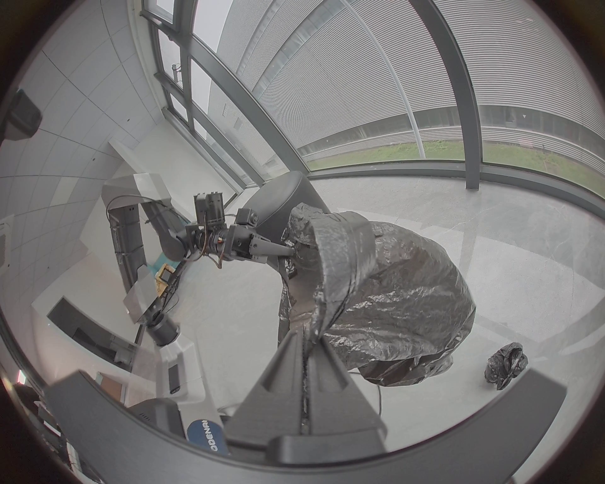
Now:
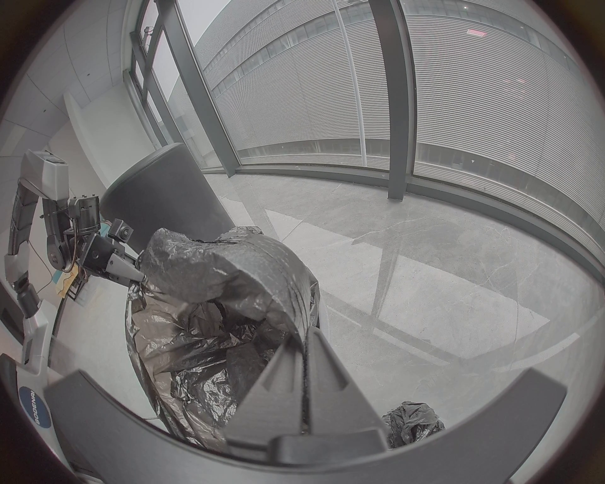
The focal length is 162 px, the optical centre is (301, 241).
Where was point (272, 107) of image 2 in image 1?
[338, 116]
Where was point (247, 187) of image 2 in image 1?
[327, 193]
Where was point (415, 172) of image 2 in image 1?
[484, 159]
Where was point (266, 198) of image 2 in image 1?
[353, 201]
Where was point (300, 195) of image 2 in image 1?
[385, 194]
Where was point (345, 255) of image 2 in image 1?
[443, 246]
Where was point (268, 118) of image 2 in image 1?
[335, 126]
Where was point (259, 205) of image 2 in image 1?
[348, 209]
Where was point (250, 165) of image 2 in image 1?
[322, 170]
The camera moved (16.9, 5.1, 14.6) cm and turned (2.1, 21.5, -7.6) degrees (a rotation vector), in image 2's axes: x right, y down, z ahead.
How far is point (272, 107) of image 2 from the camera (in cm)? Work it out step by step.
Match in image 1: (338, 116)
Lens distortion: too large to triangulate
Depth by eye ≈ 78.7 cm
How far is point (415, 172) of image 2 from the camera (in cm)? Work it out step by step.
Match in image 1: (484, 159)
Lens distortion: too large to triangulate
Depth by eye ≈ 60.0 cm
